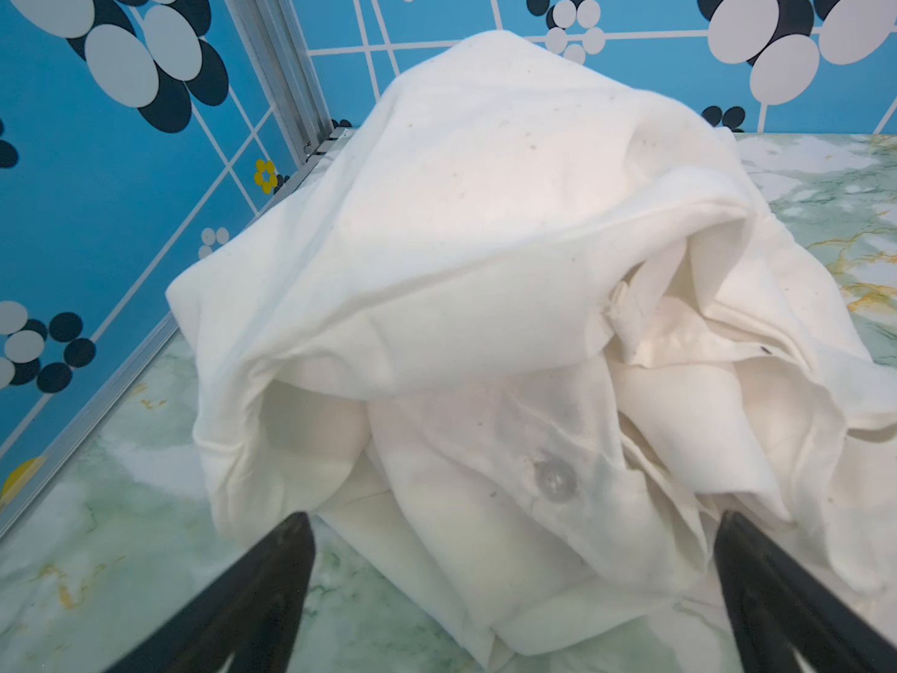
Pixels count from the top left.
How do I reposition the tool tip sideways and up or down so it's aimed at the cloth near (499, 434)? Aligning the claw with the cloth in the gripper's own frame takes 0.0 inches to the left and 0.2 inches up.
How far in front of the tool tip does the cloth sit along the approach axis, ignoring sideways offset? Along the gripper's pointing direction, the cloth lies ahead of the fingertips by 1.0 inches.
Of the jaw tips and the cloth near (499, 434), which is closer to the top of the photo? The cloth near (499, 434) is closer to the top edge than the jaw tips.
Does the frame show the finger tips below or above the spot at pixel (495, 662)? In the frame, the finger tips are above the spot at pixel (495, 662).
